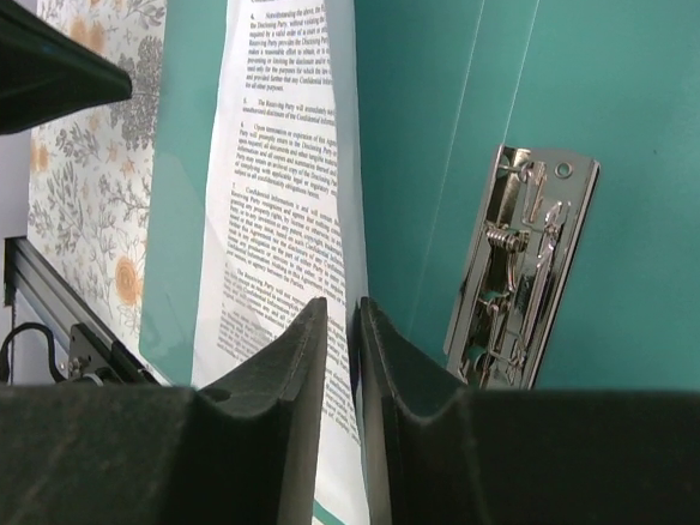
Operator: Pushing it away from the image centre, which direction does the metal clip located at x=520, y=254 go: left or right?
Options: right | left
Robot: right
Operator: If the gripper must move toward the metal clip, should it shift left or right in the camera image?
Options: left | right
Robot: right
